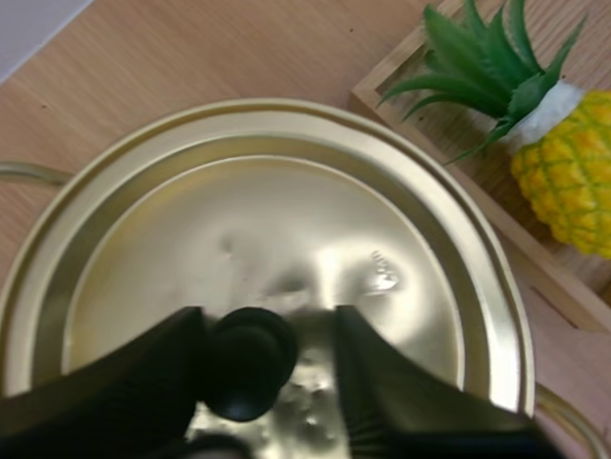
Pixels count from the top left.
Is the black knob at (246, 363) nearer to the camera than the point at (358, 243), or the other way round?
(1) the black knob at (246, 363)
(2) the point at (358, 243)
1
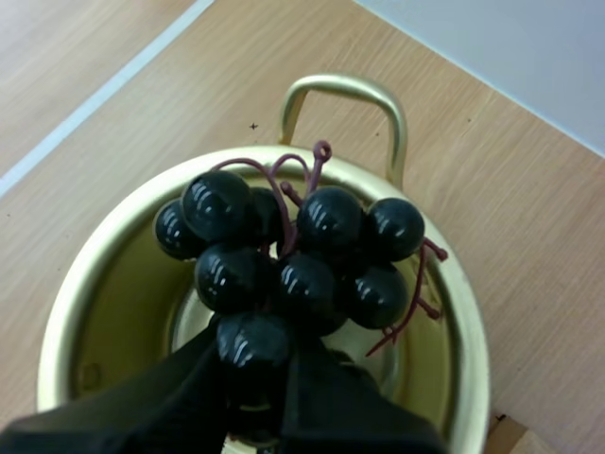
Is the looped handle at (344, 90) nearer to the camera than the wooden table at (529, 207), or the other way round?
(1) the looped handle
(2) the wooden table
1
